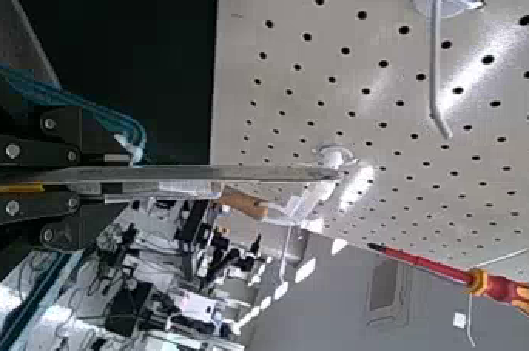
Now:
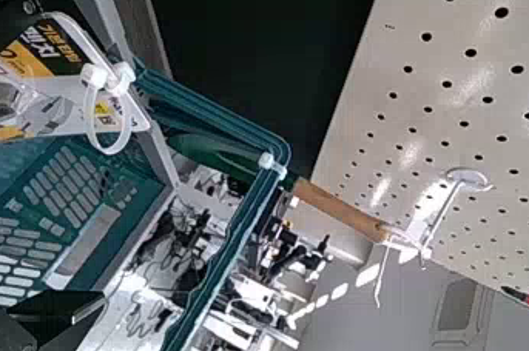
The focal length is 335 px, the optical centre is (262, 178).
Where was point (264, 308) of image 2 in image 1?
[207, 319]
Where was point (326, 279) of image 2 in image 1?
[267, 281]
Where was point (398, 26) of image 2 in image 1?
[244, 16]
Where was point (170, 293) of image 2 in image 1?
[102, 319]
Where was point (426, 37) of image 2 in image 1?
[269, 24]
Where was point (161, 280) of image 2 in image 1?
[89, 308]
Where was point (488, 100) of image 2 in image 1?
[332, 80]
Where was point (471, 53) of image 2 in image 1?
[307, 37]
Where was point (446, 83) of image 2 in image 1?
[296, 67]
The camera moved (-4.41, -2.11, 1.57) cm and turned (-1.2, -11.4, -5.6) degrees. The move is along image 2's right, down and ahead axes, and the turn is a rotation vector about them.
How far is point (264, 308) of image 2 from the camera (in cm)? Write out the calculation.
Same point in image 1: (207, 319)
Lens distortion: small
Corrected for the turn = (207, 319) rotated by (1.2, 11.4, 5.6) degrees = (261, 306)
Shift in x = 261 − 264 = -3 px, too small to triangulate
Depth by eye ≈ 429.2 cm
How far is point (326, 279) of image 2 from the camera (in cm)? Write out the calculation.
Same point in image 1: (267, 281)
Lens distortion: small
Corrected for the turn = (267, 281) rotated by (1.2, 11.4, 5.6) degrees = (324, 279)
Shift in x = 324 − 326 = -2 px, too small to triangulate
Depth by eye ≈ 508.8 cm
